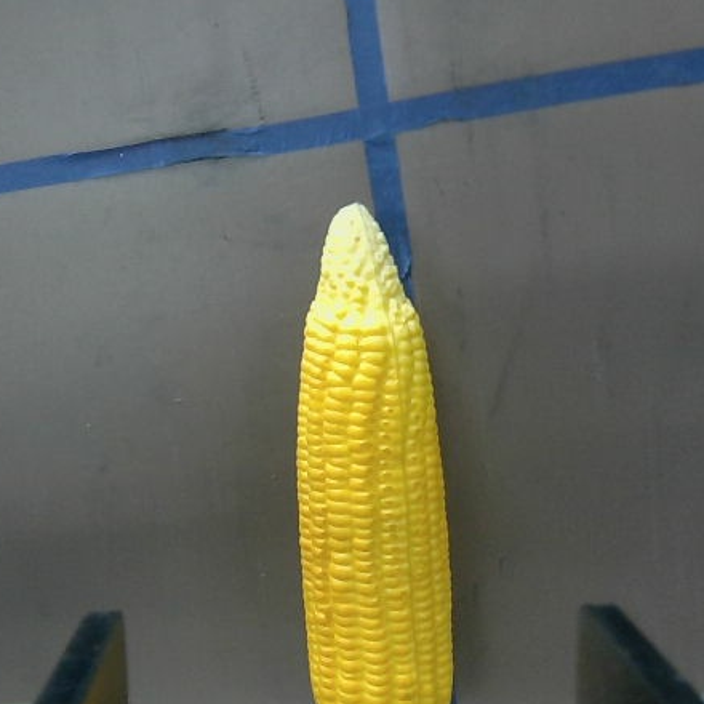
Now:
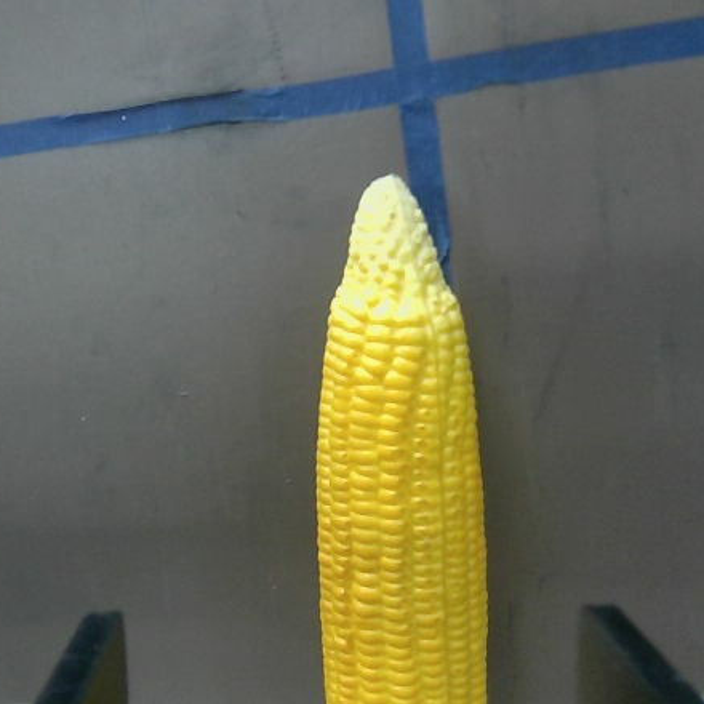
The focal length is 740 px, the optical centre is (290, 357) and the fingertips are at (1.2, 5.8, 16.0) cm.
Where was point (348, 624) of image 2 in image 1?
[326, 600]
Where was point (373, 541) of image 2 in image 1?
[346, 524]
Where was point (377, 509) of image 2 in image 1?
[349, 495]
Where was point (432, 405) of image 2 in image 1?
[395, 403]
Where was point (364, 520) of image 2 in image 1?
[337, 506]
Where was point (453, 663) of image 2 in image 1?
[419, 632]
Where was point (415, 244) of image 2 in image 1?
[377, 263]
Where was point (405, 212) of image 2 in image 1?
[368, 235]
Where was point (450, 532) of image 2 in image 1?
[413, 514]
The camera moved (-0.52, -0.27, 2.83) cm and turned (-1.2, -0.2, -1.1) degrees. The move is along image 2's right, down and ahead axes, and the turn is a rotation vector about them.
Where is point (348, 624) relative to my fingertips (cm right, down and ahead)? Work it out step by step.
Same point in image 1: (326, 600)
Lens distortion: small
With the camera's turn undone = (326, 600) rotated by (1.2, 0.2, 1.1) degrees = (324, 584)
Disparity in y = 584 - 624 = -40 px
Pixels from centre = 584 - 357 = 227 px
Depth = (focal length × move down - pixels from centre × move ahead) / disparity = (740 × (-0.27) - 227 × 2.83) / (-40) = (-199.8 - 642.41) / (-40) = -842.21 / (-40) = 21.1 cm
Right of the camera = (x - centre x) × depth / focal length = (348 - 290) × 21.1 / 740 = 1.7 cm
Down from the camera = (y - centre y) × depth / focal length = (624 - 357) × 21.1 / 740 = 7.6 cm
From the fingertips = (right, down, depth) - fingertips = (1.7, 7.6, 21.1) - (1.2, 5.8, 16.0) = (0.5, 1.8, 5.1) cm
Between the fingers? no
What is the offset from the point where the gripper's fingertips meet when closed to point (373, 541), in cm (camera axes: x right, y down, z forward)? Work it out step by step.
Same point in image 1: (346, 524)
Lens distortion: small
With the camera's turn undone = (346, 524) rotated by (1.2, 0.2, 1.1) degrees = (345, 509)
Disparity in y = 509 - 541 = -32 px
Pixels from centre = 509 - 357 = 152 px
Depth = (focal length × move down - pixels from centre × move ahead) / disparity = (740 × (-0.27) - 152 × 2.83) / (-32) = (-199.8 - 430.16) / (-32) = -629.96 / (-32) = 19.7 cm
Right of the camera = (x - centre x) × depth / focal length = (373 - 290) × 19.7 / 740 = 2.2 cm
Down from the camera = (y - centre y) × depth / focal length = (541 - 357) × 19.7 / 740 = 4.9 cm
From the fingertips = (right, down, depth) - fingertips = (2.2, 4.9, 19.7) - (1.2, 5.8, 16.0) = (1.0, -0.9, 3.7) cm
Between the fingers? no
